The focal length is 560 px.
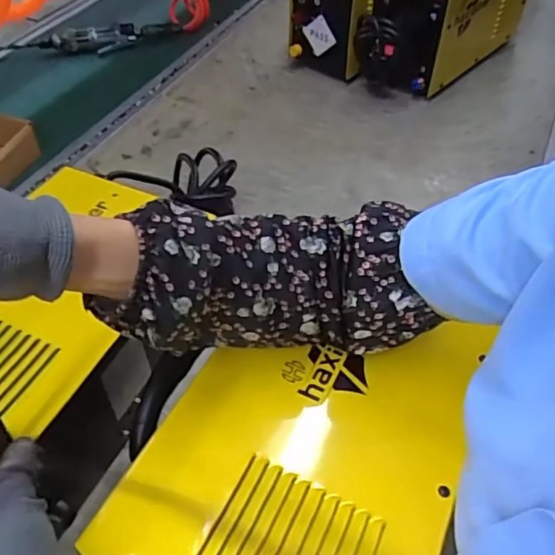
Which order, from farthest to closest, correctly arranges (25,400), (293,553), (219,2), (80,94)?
(219,2), (80,94), (25,400), (293,553)

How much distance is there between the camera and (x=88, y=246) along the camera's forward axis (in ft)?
0.964

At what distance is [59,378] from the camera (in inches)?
16.38

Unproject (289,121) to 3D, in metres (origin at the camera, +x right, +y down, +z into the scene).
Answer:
(0.019, -0.252, 0.898)

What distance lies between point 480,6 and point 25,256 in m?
0.871

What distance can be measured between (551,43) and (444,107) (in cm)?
33.4

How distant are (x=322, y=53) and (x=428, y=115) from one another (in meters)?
0.219

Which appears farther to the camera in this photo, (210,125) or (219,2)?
(219,2)

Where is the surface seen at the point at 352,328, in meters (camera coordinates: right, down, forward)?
(0.052, 0.035, 0.395)

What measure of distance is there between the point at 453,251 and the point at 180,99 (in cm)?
71.9

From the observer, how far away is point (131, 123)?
865mm

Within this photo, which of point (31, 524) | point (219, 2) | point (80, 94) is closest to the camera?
point (31, 524)

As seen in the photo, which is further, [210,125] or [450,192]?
[210,125]

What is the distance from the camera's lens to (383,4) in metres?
0.884

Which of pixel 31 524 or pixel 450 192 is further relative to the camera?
pixel 450 192

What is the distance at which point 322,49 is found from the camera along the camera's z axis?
3.161 feet

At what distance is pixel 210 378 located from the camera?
1.369 ft

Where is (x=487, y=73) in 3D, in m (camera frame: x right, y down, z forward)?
(0.372, -0.364, 1.005)

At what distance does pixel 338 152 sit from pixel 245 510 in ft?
1.969

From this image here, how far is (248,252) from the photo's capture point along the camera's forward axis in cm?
35.8

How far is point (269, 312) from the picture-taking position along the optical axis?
38.0cm

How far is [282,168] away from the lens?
2.636 feet

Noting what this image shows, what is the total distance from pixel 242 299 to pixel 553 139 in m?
0.702
